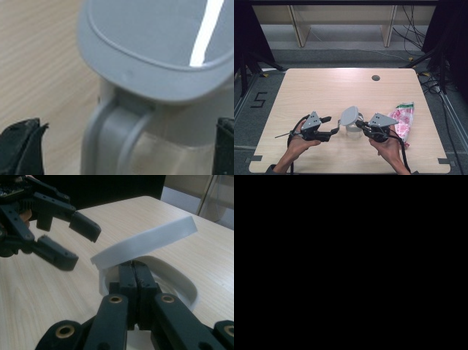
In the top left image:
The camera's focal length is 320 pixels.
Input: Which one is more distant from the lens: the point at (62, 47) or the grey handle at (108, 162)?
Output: The point at (62, 47).
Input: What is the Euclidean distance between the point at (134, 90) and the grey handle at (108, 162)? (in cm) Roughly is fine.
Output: 4 centimetres.
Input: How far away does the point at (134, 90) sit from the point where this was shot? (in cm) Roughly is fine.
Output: 12 centimetres.
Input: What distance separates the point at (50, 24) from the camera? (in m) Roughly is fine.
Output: 0.39 metres.
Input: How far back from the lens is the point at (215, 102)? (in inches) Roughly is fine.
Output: 5 inches.
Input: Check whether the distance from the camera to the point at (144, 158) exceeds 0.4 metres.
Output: No.
